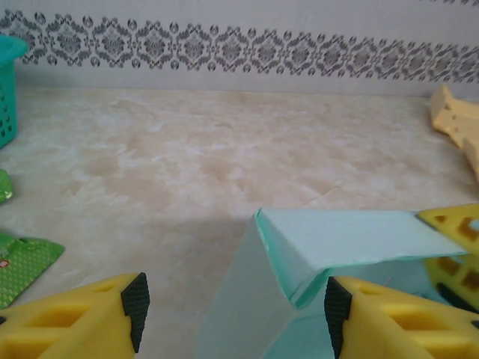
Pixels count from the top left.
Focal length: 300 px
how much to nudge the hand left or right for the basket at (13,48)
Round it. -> It's 23 centimetres to the left.
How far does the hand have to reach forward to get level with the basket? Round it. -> Something like 26 centimetres.
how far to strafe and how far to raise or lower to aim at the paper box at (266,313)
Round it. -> Roughly 1 centimetre to the right and 2 centimetres down.
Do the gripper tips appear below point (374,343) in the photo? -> No.
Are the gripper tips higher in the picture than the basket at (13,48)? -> No.
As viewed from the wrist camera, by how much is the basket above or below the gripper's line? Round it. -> That's 6 centimetres up, gripper frame.
